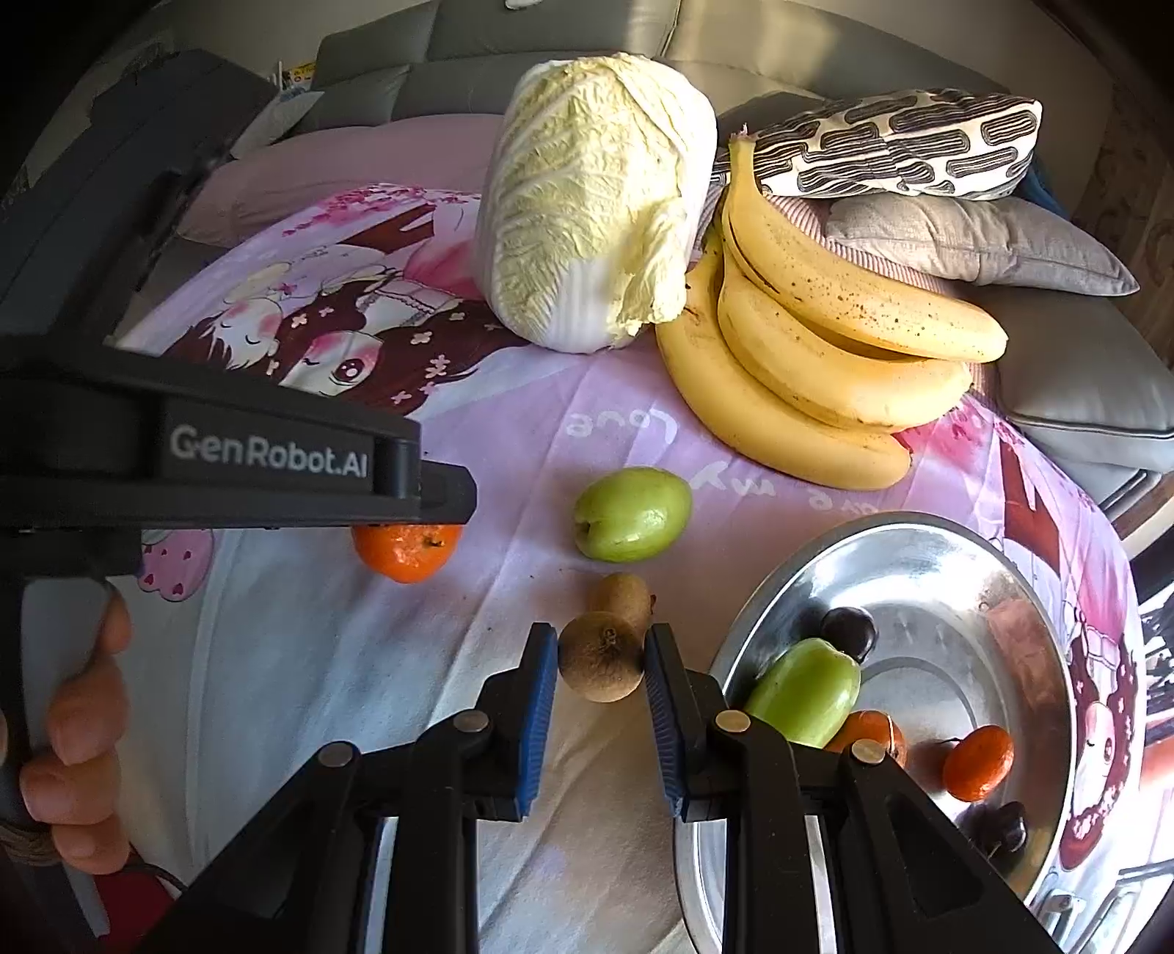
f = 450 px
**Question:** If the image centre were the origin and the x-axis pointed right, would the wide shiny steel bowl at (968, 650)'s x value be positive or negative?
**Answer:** Positive.

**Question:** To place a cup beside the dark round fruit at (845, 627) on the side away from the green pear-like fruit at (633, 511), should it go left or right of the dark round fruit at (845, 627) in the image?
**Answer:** Right.

